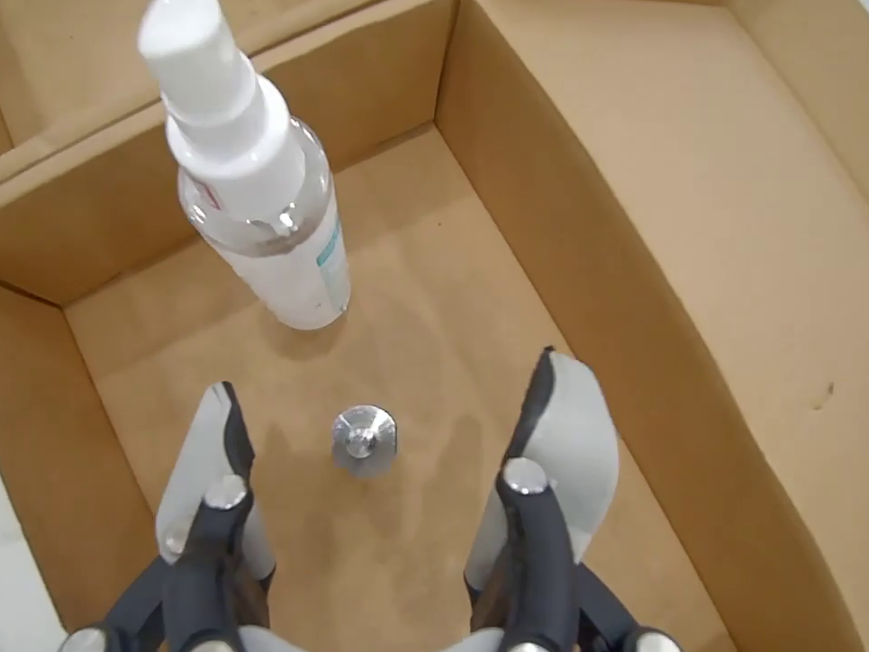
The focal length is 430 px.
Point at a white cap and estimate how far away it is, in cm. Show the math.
Location: (227, 127)
Opposite edges: (149, 6), (282, 208)
Size in the image = sqrt((282 - 149)^2 + (208 - 6)^2) = 242 px
Real size ≈ 4.3 cm
Depth = focal length * real size / size in the image = 430 * 4.3 / 242 = 7.6 cm
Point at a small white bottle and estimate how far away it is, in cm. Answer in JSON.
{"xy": [255, 183], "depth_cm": 9.3}
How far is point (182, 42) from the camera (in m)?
0.063
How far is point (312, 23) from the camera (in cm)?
14.5
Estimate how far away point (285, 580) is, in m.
0.184
